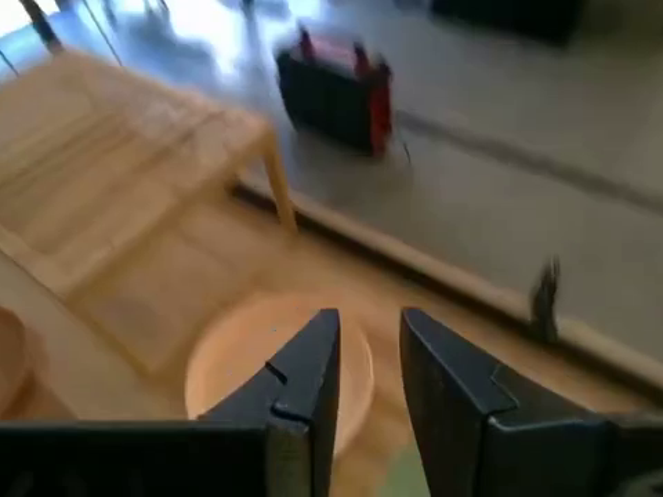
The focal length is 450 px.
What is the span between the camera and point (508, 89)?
2.22 metres

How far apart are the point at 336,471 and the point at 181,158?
321 mm

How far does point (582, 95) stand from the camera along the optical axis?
213.8cm

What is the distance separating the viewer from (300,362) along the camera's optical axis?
0.243ft

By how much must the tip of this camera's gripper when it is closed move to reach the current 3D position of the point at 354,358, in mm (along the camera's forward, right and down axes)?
(352, 14, 94)

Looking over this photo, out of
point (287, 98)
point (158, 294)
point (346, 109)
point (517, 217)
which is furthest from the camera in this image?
point (287, 98)

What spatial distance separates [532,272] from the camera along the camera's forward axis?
59.91 inches

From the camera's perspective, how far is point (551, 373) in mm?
426

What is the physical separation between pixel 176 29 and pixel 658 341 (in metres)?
3.04

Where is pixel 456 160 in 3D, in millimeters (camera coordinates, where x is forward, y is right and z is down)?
(1913, 533, -374)

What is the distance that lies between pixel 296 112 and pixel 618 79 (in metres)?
1.59

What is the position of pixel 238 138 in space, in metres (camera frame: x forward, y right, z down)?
(0.434, -0.091, -0.107)

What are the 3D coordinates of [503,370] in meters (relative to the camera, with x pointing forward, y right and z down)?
(0.072, 0.028, 0.020)

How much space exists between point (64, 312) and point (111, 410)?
15.4 cm

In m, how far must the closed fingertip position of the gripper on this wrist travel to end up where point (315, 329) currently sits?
0.02

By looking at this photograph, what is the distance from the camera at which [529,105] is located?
2.12 metres

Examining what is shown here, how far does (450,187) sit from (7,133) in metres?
1.59

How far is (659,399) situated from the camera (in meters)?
0.40

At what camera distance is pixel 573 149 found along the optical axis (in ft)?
6.22

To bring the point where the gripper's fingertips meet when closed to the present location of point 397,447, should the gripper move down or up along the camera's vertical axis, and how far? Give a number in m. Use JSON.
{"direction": "down", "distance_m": 0.162}

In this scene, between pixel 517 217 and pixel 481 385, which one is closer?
pixel 481 385

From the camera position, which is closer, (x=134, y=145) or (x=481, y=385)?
(x=481, y=385)

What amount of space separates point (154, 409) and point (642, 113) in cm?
236.9

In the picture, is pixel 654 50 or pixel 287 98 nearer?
pixel 287 98

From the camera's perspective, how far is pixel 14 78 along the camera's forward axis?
555mm

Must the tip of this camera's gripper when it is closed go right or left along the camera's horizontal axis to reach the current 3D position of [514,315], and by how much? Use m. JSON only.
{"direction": "right", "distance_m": 0.181}

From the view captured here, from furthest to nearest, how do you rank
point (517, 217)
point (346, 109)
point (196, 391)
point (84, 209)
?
point (346, 109), point (517, 217), point (196, 391), point (84, 209)
